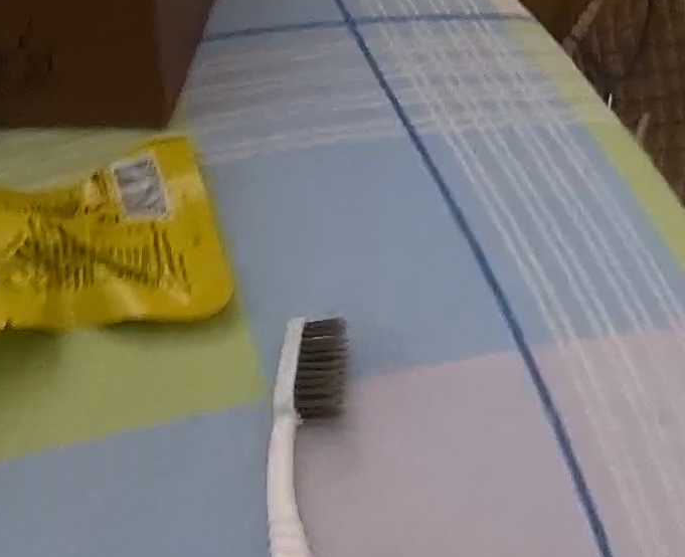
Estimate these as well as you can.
Checking: how far is the surface at (651,311) from the surface at (658,460), in m? Just the number.
0.055

Verify: the surface at (450,494) has smaller depth from the camera than the surface at (528,248).
yes

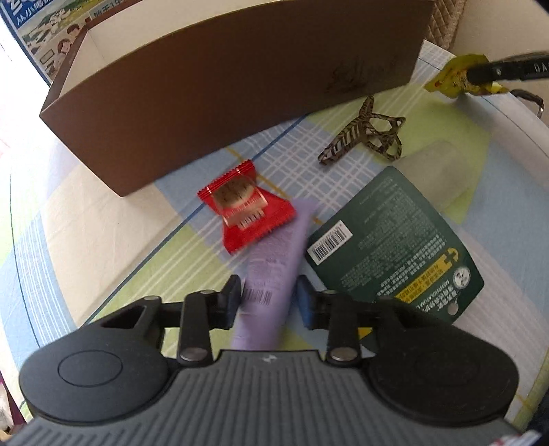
Checking: how far is the surface at (321,46) from the surface at (383,96), in m? Just the number.
0.112

Verify: the surface at (315,232) has smaller depth from the camera than the surface at (383,96).
yes

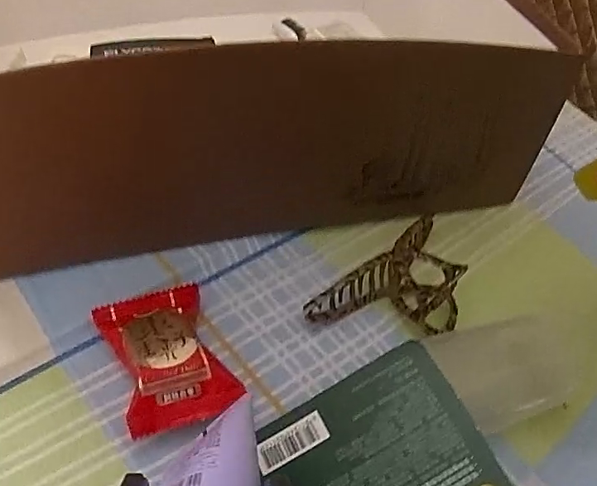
Checking: how far is the surface at (338,323) from the surface at (190,434), in m? Just the number.
0.095

Verify: the surface at (134,46) has smaller depth from the camera than the surface at (192,101).
no

